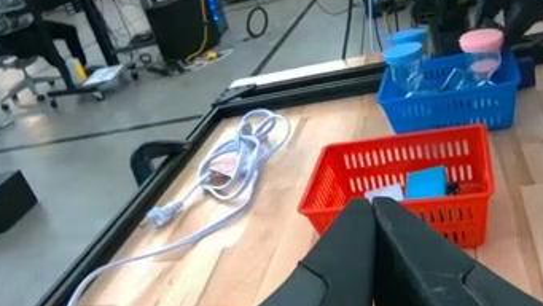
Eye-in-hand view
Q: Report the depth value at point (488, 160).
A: That's 0.387 metres.
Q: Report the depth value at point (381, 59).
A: That's 0.788 metres.
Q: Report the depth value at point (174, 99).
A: That's 3.811 metres.
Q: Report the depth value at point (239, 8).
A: That's 5.329 metres.
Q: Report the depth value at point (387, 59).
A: That's 0.538 metres.
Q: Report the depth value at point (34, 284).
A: That's 2.211 metres.
